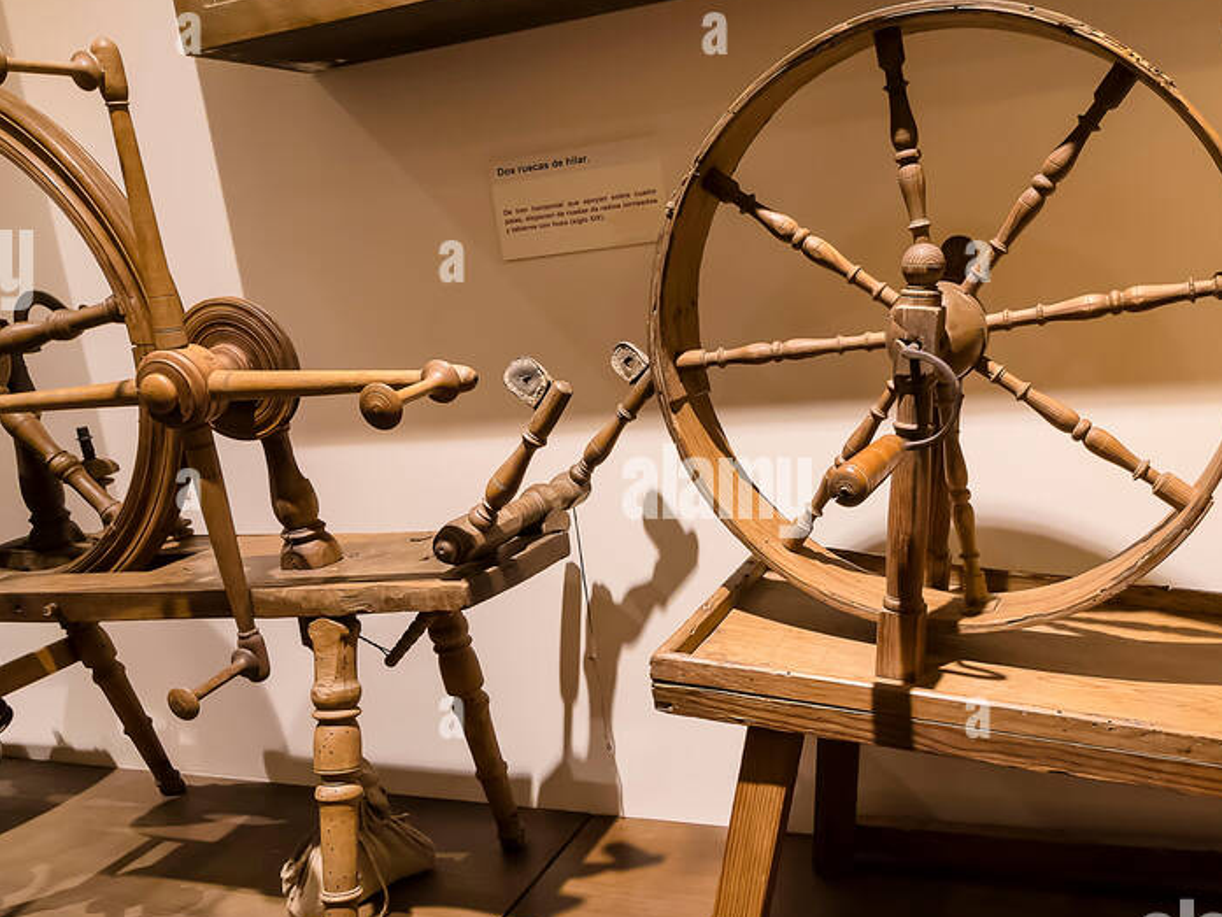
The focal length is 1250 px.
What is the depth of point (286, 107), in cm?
136.8
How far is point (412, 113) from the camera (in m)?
1.32
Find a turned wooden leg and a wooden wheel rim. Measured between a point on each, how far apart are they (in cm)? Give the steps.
Turned wooden leg: pixel (339, 814), depth ≈ 110.7 cm
Wooden wheel rim: pixel (686, 321), depth ≈ 105.3 cm
Difference across the image ≈ 52.7 cm
Depth difference = 110.7 - 105.3 = 5.4 cm
Total distance = √(difference across the image² + depth difference²) = √(52.7² + 5.4²) = 53.0 cm
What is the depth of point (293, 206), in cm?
139.9
